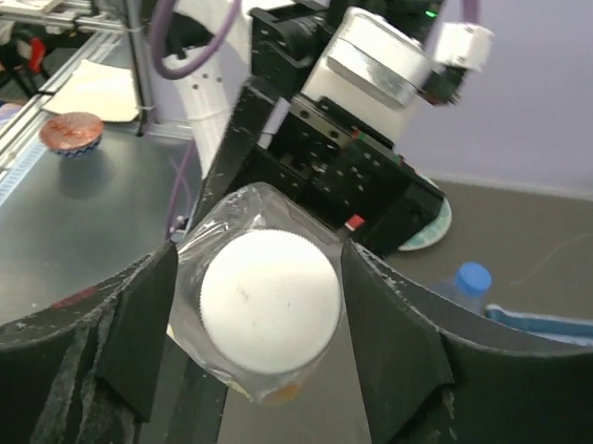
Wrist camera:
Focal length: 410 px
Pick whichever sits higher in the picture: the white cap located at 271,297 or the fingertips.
the fingertips

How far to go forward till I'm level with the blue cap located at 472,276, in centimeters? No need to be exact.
approx. 13 cm

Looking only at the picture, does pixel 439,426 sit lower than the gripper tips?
yes

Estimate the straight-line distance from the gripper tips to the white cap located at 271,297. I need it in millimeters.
approx. 35 mm

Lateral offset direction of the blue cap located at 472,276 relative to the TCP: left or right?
right

